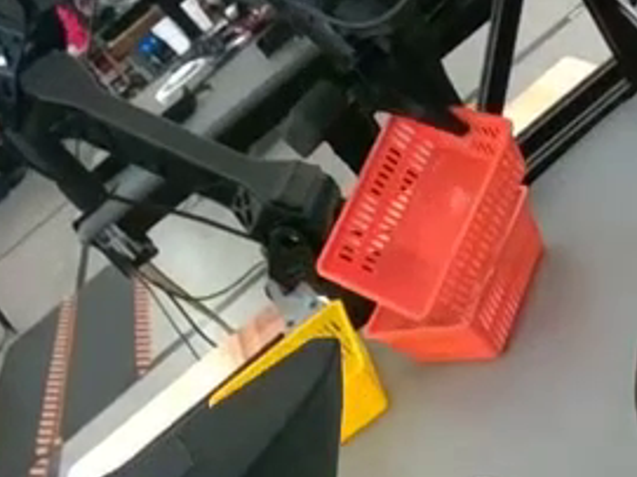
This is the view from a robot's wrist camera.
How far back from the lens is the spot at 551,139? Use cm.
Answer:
It's 74.9cm away.
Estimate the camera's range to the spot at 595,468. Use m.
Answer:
0.456m.
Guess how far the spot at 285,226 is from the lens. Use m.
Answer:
Approximately 0.684m.
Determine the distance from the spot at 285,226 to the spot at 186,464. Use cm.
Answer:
Straight line: 61.5cm.
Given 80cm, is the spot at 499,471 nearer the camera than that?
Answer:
yes
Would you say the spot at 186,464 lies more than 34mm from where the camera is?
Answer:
yes
